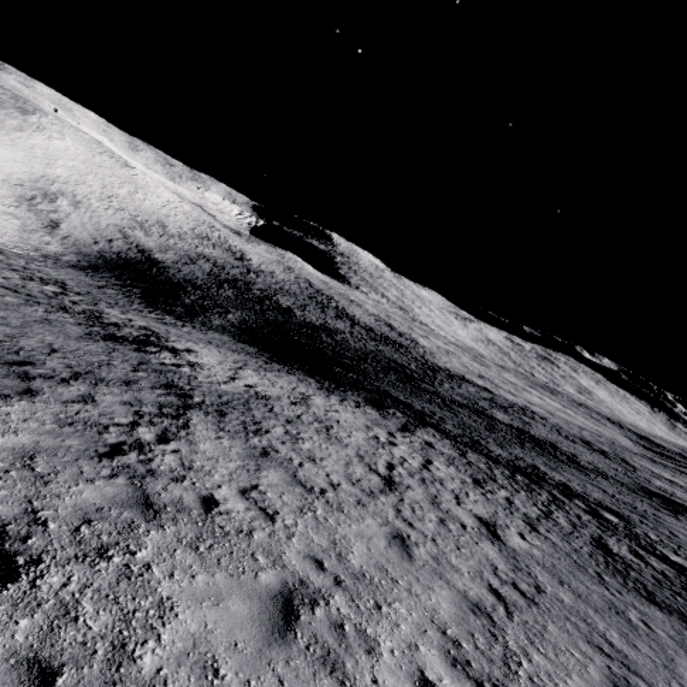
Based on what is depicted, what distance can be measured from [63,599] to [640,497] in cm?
3566

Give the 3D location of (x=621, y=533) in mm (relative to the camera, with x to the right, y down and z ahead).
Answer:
(11595, 8017, 18964)

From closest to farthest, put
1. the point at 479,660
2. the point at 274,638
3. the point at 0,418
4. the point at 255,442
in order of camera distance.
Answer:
the point at 274,638 → the point at 479,660 → the point at 0,418 → the point at 255,442

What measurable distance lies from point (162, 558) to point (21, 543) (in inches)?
59.1

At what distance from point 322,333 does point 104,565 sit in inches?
2476

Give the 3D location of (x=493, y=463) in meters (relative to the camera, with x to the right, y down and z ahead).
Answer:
(7.93, 6.47, 23.99)

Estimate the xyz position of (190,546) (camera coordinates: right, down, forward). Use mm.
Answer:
(-2051, 2729, 5928)

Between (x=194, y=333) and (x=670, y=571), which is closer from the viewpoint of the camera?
(x=670, y=571)

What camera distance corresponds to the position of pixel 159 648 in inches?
162

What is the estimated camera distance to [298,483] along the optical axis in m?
9.97

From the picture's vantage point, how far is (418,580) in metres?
7.92

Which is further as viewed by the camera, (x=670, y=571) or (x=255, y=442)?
(x=670, y=571)

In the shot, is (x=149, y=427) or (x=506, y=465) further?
(x=506, y=465)

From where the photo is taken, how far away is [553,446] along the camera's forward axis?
40.2 meters

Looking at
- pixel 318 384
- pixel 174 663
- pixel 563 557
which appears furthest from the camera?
pixel 318 384

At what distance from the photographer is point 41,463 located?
6.30 m

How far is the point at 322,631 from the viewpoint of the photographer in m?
5.42

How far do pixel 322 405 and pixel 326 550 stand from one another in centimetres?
1455

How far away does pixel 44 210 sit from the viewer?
70.4 m

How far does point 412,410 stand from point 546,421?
1347 inches

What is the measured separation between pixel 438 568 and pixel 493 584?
139cm

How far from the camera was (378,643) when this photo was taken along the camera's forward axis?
5.68 m

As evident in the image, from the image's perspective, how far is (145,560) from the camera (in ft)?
17.2
